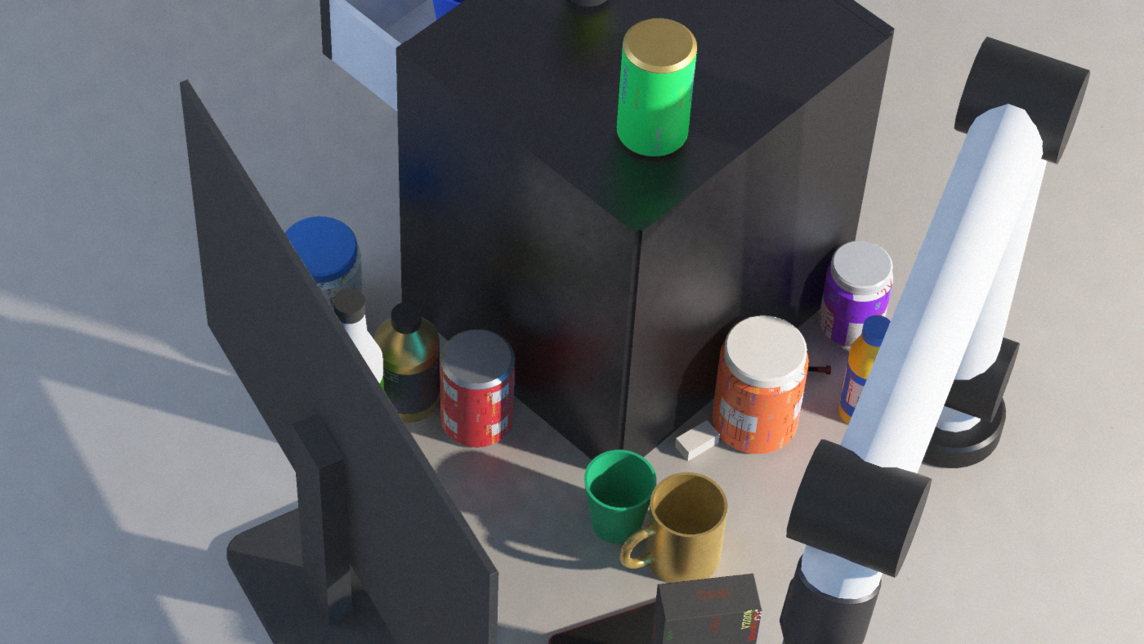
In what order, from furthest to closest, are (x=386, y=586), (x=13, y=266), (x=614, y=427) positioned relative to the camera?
(x=13, y=266), (x=614, y=427), (x=386, y=586)

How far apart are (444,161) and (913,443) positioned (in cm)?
63.7

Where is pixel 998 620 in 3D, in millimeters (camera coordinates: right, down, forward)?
(418, 293, 2720)

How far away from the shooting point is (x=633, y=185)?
252.3 cm

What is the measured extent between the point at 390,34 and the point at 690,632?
0.699 m

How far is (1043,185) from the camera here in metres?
3.058

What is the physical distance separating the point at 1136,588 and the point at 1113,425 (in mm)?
196

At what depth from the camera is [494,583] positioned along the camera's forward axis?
7.231 feet

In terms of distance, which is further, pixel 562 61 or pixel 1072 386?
pixel 1072 386

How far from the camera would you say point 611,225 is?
251.1cm

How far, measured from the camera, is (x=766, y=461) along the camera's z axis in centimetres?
282.4

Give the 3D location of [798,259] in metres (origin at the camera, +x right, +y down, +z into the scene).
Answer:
(0.230, -0.063, 2.813)

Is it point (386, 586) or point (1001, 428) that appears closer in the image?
point (386, 586)

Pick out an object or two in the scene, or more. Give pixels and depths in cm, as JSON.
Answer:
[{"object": "can", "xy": [477, 387], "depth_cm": 273.5}, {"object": "jar", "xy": [760, 384], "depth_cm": 273.2}]

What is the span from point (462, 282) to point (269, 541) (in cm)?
32.4

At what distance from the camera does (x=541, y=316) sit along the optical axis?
8.909 feet

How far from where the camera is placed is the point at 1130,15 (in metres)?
3.218

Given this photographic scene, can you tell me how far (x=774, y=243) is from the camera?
2.739m
